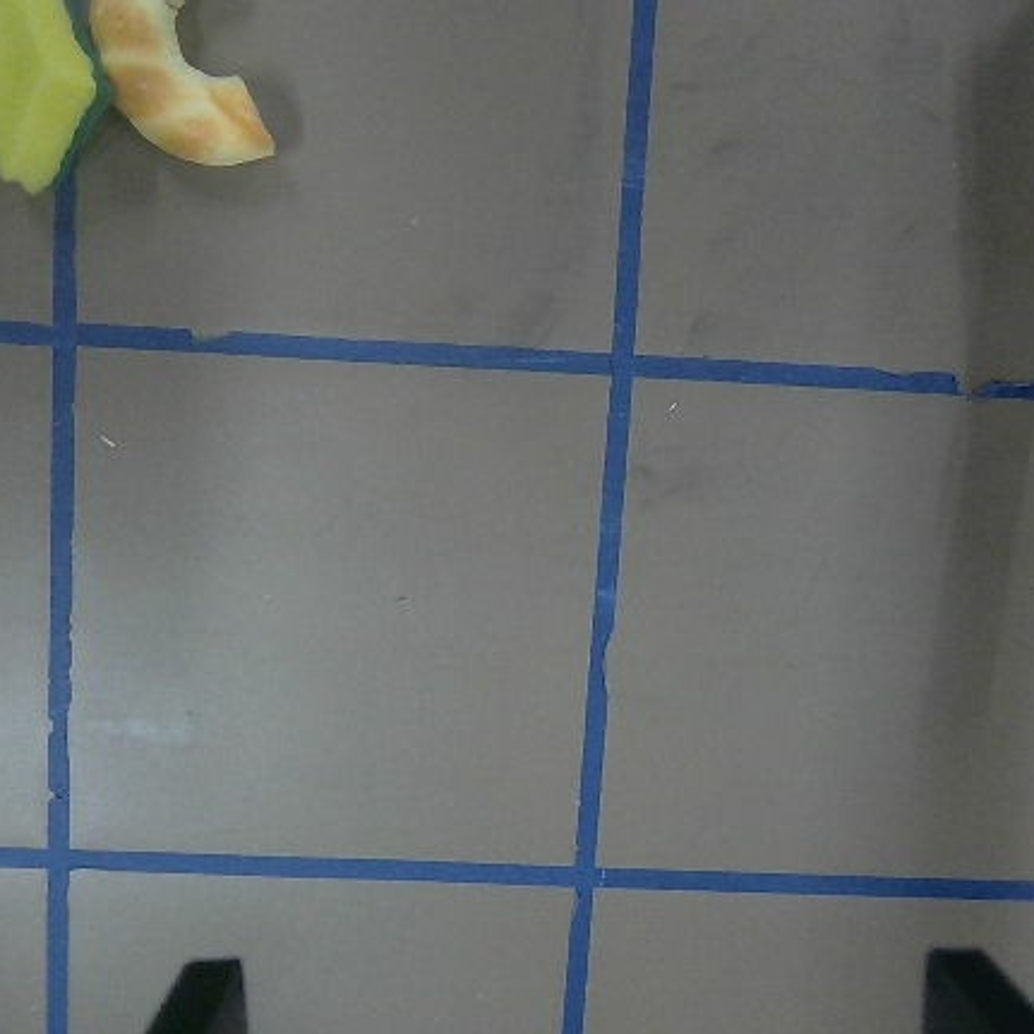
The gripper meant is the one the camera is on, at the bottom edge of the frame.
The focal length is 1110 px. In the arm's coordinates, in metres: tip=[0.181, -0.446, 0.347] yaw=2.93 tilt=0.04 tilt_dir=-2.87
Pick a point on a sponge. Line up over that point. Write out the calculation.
Sponge: at (41, 89)
Spot straight below the gripper: (497, 647)
Gap right in the image ≈ -0.178 m
Gap up in the image ≈ 0.234 m
Image right, in the arm's axes = (cos(yaw), sin(yaw)) = (cos(2.93), sin(2.93)) = (-0.978, 0.210)
Image up, in the arm's axes = (-sin(yaw), cos(yaw)) = (-0.210, -0.978)
Move = gap right * image right + gap up * image up = -0.178 * (-0.978, 0.210) + 0.234 * (-0.210, -0.978) = (0.125, -0.266) m
Goal = tip + move = (0.181, -0.446) + (0.125, -0.266) = (0.306, -0.712) m
Length of the move = sqrt(0.125^2 + (-0.266)^2) = 0.294 m
Lined up before moving (within 0.02 m)? 0.294 >= 0.02, so no
